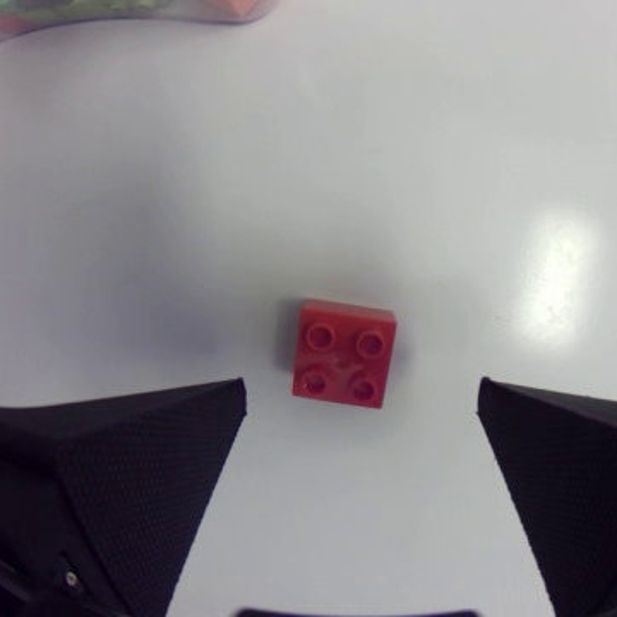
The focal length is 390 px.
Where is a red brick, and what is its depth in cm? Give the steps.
Position in the image: (345, 350)
Edges: (295, 346), (390, 361)
Span in the image = √((390 − 295)² + (361 − 346)²) = 96 px
Real span ≈ 3.1 cm
Depth = focal length × real span / span in the image = 390 × 3.1 / 96 = 12.6 cm
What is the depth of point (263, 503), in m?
0.154
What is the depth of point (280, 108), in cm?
13.3
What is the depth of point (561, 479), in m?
0.063
